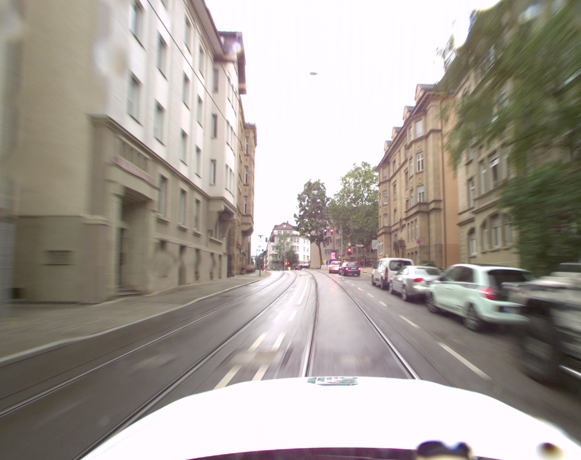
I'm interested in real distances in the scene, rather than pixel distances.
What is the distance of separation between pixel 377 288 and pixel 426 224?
14.8m

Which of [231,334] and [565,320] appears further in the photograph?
[231,334]

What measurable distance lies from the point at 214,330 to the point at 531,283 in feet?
20.1

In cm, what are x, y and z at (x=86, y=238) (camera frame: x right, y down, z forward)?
(-690, 35, 1164)

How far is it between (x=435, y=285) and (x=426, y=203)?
22.3 m

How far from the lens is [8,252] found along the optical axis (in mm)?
8635

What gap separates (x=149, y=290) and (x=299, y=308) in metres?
7.98

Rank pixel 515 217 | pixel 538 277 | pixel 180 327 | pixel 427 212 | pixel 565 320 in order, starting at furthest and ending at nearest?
pixel 427 212, pixel 515 217, pixel 180 327, pixel 538 277, pixel 565 320

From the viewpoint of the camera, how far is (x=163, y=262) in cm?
1634

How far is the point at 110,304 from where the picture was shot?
11.1 metres

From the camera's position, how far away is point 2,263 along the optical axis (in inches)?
330

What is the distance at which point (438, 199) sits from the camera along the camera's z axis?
90.1 feet

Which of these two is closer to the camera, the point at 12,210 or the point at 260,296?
the point at 12,210

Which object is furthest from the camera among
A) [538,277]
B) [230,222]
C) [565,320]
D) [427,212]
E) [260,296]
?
[427,212]

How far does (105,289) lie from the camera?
11.7 meters

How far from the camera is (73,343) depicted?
645 cm

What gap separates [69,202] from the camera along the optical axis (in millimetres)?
12245

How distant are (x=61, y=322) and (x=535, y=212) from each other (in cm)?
1234

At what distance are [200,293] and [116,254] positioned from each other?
3480 mm

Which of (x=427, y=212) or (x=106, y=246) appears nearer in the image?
(x=106, y=246)

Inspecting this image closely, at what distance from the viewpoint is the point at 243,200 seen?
37.1m

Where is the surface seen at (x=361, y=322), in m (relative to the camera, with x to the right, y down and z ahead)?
(1.75, 2.22, 7.19)

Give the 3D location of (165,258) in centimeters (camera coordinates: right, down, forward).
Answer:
(-615, 147, 1640)
